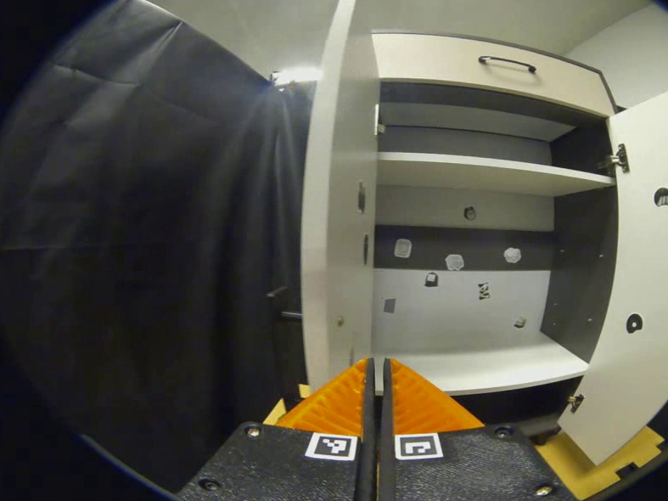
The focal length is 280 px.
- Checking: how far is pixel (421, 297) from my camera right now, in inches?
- about 23.8 inches
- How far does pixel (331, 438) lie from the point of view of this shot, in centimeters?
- about 6.8 centimeters
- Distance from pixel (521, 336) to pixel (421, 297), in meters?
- about 0.318 meters
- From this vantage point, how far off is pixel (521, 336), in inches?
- about 22.0 inches
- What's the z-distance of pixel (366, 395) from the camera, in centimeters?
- about 10.0 centimeters
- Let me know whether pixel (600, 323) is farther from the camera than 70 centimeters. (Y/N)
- N
